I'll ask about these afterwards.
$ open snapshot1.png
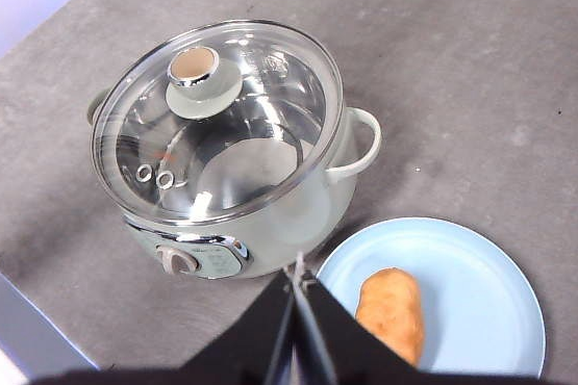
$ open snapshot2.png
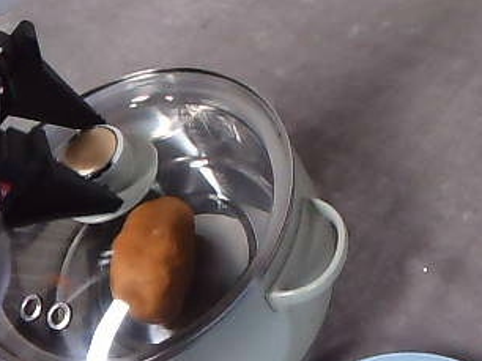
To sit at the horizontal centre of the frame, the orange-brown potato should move right.
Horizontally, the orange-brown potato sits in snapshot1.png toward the right.
